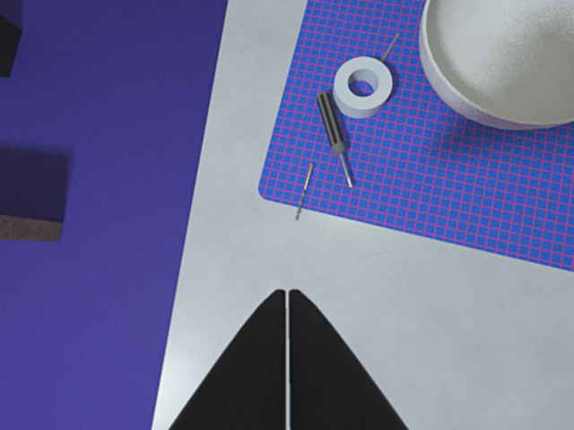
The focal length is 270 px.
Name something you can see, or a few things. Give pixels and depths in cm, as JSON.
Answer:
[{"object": "screwdriver", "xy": [332, 128], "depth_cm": 28.0}, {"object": "bowl", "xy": [501, 60], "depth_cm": 28.7}]

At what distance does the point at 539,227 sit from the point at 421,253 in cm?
11.7

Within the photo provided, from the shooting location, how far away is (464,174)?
279 mm

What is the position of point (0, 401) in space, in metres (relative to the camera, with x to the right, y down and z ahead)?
(-1.077, 0.703, 1.014)

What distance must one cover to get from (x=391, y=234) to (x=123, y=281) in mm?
1087

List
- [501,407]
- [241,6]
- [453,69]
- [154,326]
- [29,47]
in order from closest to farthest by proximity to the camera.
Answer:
[501,407]
[453,69]
[241,6]
[154,326]
[29,47]

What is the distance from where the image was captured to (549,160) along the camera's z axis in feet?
0.899

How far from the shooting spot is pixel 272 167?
0.295 meters

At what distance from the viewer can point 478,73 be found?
0.287m

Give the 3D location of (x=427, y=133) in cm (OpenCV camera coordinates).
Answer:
(14.9, -8.6, 28.7)

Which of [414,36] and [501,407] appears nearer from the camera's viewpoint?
[501,407]

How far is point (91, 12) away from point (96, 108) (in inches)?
18.34

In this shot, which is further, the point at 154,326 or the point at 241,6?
the point at 154,326

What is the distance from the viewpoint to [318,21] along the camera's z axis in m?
0.314

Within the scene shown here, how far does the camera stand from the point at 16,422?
1000 mm

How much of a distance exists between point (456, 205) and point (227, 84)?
28.3 centimetres

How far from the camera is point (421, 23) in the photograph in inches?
9.78

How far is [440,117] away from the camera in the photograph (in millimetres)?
288
